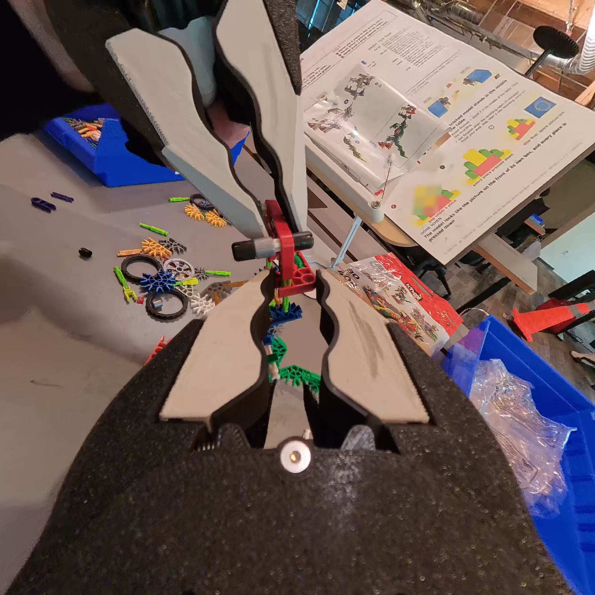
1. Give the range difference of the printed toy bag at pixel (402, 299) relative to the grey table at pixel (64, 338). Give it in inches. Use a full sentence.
Behind the grey table at pixel (64, 338), at a greater camera distance, sits the printed toy bag at pixel (402, 299), by 12 inches.
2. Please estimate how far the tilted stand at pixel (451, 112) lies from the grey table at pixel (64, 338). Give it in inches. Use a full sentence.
As the crow flies, the tilted stand at pixel (451, 112) to the grey table at pixel (64, 338) is 22 inches.
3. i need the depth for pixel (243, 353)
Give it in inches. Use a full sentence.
Pixel (243, 353) has a depth from the camera of 3 inches.
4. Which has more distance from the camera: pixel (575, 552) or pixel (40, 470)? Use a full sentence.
In this photo, of pixel (40, 470) and pixel (575, 552), the more distant one is pixel (575, 552).
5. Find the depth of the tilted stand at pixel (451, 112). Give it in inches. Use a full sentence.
Looking through the camera, the tilted stand at pixel (451, 112) is about 14 inches away.
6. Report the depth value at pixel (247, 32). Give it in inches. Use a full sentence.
In this image, the depth of pixel (247, 32) is roughly 4 inches.
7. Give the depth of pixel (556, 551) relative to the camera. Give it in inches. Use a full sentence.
In camera coordinates, pixel (556, 551) has a depth of 11 inches.
